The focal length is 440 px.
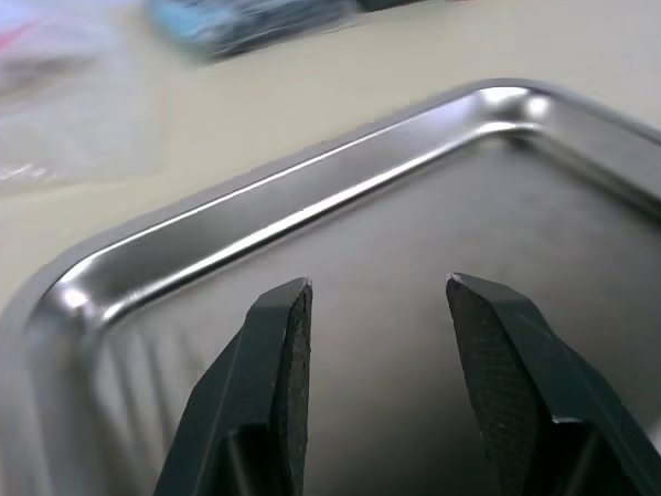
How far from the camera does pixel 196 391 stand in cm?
6.4

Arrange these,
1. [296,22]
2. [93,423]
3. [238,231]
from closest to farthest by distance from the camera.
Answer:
[93,423], [238,231], [296,22]

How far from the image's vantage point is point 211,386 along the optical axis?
64 millimetres

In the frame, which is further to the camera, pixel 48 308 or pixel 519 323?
pixel 48 308

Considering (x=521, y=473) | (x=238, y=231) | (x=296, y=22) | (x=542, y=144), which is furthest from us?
(x=296, y=22)

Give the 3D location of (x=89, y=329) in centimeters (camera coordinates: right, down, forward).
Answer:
(-9.7, 3.3, 17.7)

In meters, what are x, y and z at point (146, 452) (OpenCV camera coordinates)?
(-0.061, 0.068, 0.146)

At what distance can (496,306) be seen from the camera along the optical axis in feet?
0.244

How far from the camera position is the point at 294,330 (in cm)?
7.3

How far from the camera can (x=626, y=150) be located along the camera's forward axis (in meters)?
0.223

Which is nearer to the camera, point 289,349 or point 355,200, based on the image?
point 289,349

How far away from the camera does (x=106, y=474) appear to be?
13.8cm

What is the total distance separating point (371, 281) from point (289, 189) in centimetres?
6.2

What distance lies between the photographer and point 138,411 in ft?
0.517

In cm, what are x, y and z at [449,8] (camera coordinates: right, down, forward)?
(12.2, -24.4, 43.7)

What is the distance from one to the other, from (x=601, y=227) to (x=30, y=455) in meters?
0.245

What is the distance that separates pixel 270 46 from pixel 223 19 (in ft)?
0.176

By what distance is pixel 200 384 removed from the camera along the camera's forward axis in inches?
2.54

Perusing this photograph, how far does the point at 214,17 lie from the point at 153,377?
1.002ft

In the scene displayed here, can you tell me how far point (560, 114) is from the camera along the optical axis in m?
0.247

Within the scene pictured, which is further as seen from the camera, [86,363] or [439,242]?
[439,242]

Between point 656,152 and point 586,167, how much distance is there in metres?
0.031
